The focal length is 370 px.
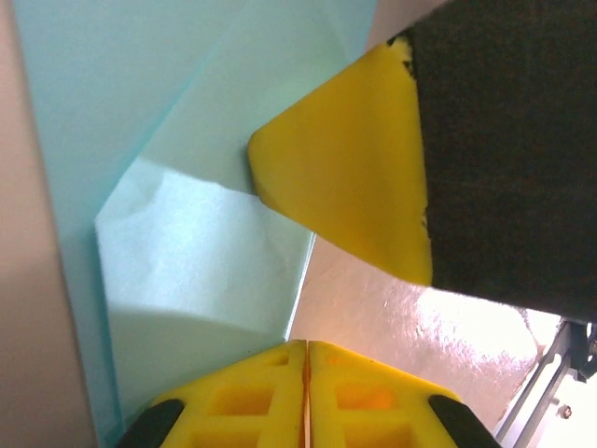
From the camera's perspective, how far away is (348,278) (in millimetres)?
102

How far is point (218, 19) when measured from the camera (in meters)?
0.069

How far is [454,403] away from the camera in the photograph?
6.3 centimetres

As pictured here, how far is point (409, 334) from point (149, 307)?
0.090 m

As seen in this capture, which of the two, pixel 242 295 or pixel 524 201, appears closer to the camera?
pixel 524 201

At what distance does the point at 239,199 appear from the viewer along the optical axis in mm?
77

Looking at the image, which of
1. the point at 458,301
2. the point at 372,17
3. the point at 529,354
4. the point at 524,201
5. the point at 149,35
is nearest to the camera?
the point at 524,201

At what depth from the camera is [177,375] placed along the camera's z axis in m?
0.074

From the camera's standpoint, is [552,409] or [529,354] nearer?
[529,354]

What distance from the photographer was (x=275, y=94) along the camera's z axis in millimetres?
79

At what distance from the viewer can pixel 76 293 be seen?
6.1 cm

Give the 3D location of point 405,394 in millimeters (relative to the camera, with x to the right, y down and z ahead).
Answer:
(19, 31, 65)

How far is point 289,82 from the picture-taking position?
81 millimetres

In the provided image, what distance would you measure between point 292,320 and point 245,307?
0.58 inches

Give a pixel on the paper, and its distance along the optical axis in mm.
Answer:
[187, 243], 72 mm

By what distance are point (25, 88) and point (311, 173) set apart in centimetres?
4.4

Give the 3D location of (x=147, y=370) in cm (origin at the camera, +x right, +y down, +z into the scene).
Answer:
(-2.9, 2.8, 7.0)

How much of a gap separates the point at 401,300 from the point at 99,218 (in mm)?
93
